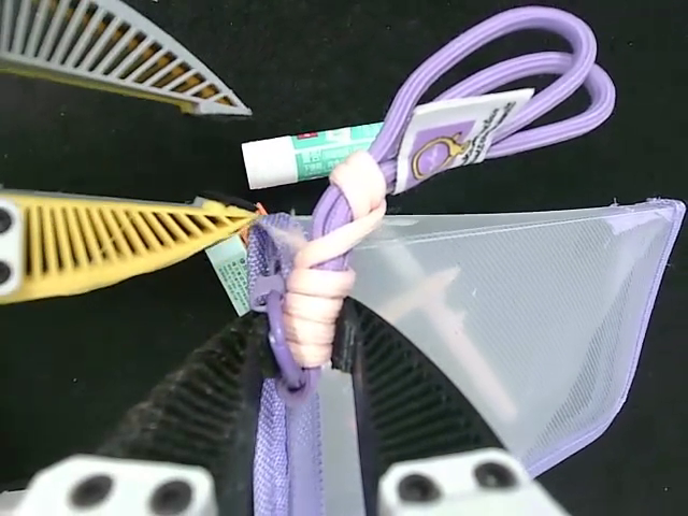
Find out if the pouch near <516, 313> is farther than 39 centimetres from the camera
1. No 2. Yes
1
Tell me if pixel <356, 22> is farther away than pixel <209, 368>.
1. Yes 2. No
1
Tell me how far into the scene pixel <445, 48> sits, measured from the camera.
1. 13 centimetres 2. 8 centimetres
1
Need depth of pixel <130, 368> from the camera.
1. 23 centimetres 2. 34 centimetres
1
